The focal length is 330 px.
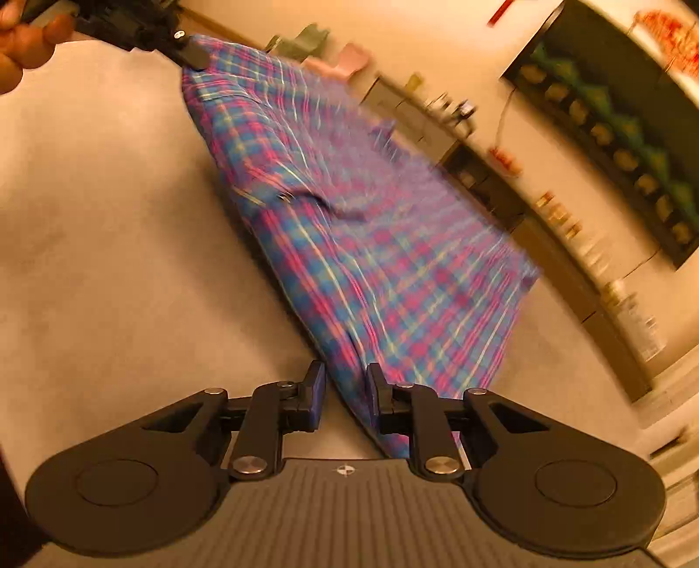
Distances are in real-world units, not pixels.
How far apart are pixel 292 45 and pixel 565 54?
6.105ft

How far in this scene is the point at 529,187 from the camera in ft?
5.17

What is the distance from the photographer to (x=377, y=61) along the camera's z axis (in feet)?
6.00

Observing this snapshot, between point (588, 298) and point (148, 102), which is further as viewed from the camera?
point (588, 298)

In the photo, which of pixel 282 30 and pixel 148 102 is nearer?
pixel 148 102

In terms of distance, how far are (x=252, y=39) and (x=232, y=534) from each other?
139.32 inches

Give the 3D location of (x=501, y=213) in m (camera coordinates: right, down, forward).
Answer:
(0.804, -0.439, 1.582)

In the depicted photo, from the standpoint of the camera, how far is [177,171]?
241mm

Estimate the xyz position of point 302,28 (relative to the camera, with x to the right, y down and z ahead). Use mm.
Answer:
(-414, -2236, 2027)

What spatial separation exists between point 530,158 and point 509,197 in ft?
1.00

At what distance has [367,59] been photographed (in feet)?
6.03

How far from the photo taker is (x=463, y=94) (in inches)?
63.16

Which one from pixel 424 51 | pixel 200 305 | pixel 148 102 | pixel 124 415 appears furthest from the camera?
pixel 424 51

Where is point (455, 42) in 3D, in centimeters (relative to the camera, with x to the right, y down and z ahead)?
(64.0, -156.7, 149.1)

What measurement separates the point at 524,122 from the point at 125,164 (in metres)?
1.91

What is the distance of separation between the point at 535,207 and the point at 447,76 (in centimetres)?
100.4

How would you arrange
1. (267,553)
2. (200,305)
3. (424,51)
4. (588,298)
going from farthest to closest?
(424,51) → (588,298) → (200,305) → (267,553)

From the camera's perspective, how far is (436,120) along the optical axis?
143.4 centimetres

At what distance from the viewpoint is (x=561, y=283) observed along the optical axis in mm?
1308

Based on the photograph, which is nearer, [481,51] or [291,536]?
[291,536]

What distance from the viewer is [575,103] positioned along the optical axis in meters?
1.16

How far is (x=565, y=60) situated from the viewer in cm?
108.3

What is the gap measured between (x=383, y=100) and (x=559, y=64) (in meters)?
1.02
